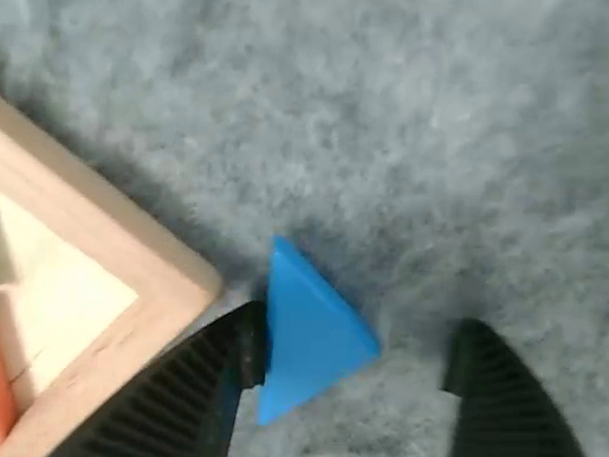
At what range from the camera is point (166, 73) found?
9.3 cm

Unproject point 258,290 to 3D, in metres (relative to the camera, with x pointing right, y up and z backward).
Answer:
(-0.010, -0.013, -0.113)

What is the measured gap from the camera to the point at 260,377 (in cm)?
11.4

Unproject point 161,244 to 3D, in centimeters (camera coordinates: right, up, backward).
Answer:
(-2.8, -0.3, -10.3)

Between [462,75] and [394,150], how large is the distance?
0.056 ft

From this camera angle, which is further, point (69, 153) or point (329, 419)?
point (329, 419)

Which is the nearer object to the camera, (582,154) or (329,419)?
(582,154)

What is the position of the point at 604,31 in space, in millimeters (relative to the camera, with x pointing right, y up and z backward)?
(49, 32, -88)

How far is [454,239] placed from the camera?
0.11 meters

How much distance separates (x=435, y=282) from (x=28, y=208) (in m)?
0.08

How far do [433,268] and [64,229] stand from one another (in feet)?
0.23

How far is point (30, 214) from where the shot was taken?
0.11m

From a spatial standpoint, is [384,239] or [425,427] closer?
[384,239]

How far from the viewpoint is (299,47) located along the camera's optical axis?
9.0 centimetres

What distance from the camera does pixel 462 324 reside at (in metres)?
0.11

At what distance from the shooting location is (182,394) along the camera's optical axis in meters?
0.09

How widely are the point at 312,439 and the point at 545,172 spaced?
0.08 m

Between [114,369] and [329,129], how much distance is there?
0.07 m

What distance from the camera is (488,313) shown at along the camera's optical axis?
0.11m

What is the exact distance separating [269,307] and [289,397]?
0.075 ft

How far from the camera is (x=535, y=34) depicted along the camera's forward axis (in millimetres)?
89
